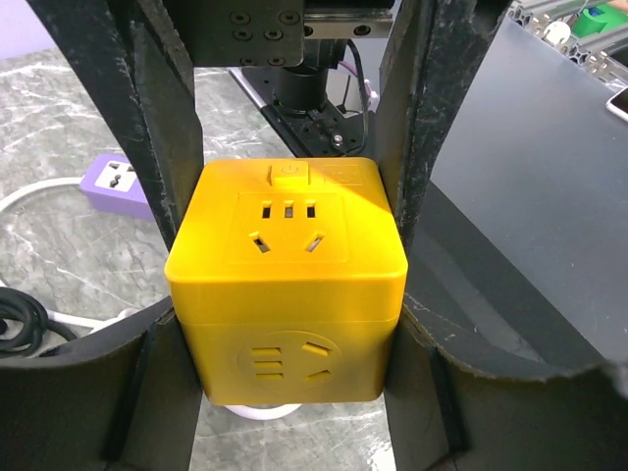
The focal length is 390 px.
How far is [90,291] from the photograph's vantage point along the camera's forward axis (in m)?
0.34

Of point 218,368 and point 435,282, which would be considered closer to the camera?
point 218,368

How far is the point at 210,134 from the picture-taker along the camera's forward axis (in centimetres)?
45.6

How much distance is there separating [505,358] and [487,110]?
1.749 ft

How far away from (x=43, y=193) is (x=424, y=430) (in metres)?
0.44

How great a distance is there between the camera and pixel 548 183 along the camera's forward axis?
1.512 ft

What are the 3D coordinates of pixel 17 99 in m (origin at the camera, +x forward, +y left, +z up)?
(0.457, 0.356, 0.167)

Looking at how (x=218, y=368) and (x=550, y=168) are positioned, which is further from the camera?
(x=550, y=168)

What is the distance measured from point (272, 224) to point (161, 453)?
62 mm

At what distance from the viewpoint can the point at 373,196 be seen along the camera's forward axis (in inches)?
4.42

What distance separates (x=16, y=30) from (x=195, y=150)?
0.56 m

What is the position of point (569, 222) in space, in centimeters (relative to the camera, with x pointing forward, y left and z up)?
(43.2, -29.2, 1.8)

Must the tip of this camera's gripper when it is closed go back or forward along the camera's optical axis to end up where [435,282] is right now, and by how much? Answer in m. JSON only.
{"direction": "forward", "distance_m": 0.226}

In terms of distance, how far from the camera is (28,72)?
485mm

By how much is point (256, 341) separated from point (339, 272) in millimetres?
32

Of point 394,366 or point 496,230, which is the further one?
point 496,230

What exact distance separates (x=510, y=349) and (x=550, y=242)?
5.61 inches

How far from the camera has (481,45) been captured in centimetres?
8.3

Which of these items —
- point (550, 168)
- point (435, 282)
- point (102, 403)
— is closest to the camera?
point (102, 403)

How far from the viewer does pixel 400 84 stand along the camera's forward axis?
99mm

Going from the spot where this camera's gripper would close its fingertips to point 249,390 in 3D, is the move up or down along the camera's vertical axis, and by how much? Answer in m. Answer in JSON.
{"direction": "down", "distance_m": 0.030}

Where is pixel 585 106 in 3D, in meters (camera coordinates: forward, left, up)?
(0.555, -0.398, 0.192)

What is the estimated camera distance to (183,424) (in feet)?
0.35

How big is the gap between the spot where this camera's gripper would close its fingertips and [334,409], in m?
0.20

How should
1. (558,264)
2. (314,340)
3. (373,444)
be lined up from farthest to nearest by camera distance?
(558,264), (373,444), (314,340)

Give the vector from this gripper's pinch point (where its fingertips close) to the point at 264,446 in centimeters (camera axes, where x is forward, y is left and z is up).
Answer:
(14.0, 3.1, -14.1)

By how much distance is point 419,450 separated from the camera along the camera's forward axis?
0.09m
